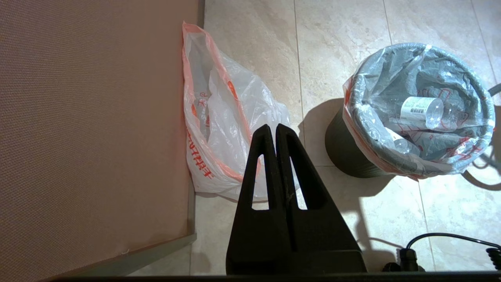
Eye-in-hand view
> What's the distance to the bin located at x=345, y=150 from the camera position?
600 mm.
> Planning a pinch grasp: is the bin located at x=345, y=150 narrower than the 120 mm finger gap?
Nope.
